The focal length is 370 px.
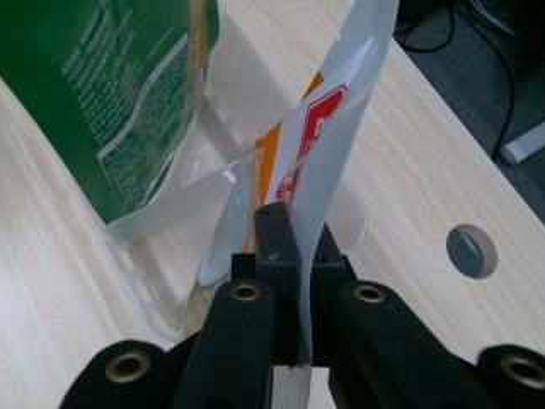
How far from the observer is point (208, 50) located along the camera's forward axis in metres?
0.274

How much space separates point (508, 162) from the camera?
4.198 feet

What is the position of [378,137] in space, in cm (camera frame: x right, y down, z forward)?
(10.1, -6.4, 36.1)

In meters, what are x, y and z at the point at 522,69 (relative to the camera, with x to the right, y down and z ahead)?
(0.911, -0.497, 1.409)

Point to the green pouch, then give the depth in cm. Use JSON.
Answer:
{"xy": [99, 103], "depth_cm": 14.2}

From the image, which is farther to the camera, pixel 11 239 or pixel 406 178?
pixel 406 178

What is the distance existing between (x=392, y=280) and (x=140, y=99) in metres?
0.242

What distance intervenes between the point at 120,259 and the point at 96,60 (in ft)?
0.584

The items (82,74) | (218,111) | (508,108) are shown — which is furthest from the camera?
(508,108)

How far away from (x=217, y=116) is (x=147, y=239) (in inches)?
4.92

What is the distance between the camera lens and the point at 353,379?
0.066 m

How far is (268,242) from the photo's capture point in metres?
0.086

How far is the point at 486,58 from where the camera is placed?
4.663 ft

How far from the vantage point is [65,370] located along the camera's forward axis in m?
0.241

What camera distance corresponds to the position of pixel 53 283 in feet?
0.842

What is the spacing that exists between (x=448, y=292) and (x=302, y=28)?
291mm

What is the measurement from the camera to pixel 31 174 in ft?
0.916

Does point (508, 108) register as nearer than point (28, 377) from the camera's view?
No
